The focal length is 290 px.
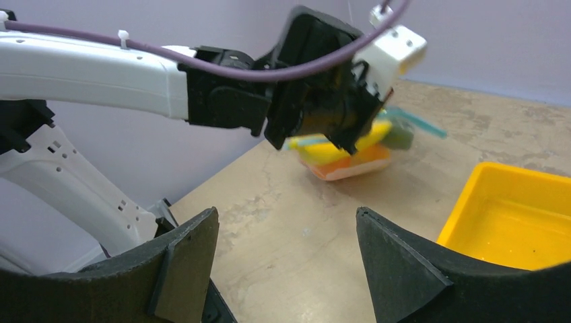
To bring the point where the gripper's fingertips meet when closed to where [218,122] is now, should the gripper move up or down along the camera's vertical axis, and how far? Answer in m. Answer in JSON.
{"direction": "up", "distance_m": 0.067}

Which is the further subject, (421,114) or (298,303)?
(421,114)

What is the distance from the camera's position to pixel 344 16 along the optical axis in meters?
0.871

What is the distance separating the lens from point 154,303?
0.078 m

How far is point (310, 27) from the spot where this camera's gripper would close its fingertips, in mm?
172

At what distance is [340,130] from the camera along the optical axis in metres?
0.341

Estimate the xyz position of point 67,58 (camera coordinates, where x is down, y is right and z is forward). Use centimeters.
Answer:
(-9.1, -18.9, 24.5)

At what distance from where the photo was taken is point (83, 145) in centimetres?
60.1

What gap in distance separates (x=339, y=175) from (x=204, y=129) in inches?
14.91

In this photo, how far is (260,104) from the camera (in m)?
0.265

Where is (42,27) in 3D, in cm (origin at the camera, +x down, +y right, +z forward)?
(-12.4, -22.3, 25.9)

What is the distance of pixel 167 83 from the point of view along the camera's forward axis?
0.846 feet

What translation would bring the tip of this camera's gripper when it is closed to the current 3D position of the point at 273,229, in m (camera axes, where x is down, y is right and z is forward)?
(0.096, -0.031, 0.413)

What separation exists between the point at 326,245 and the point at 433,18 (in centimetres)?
59.4

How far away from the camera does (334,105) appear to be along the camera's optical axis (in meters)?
0.302

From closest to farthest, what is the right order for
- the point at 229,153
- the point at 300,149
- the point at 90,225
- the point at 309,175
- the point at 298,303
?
1. the point at 90,225
2. the point at 298,303
3. the point at 300,149
4. the point at 309,175
5. the point at 229,153

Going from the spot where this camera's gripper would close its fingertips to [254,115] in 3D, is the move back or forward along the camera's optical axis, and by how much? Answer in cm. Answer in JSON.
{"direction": "forward", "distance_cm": 12.4}

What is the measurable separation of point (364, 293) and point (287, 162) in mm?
366

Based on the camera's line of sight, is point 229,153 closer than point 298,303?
No

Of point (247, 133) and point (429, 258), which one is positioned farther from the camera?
point (247, 133)

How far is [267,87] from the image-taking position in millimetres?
269

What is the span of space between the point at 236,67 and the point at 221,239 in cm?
40.6

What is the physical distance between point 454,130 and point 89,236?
841 millimetres

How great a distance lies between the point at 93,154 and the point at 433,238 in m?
0.673

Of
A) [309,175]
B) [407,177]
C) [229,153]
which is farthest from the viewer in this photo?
[229,153]

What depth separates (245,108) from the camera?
0.268m

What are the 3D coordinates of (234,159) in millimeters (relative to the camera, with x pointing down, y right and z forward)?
(-15, -158, 823)
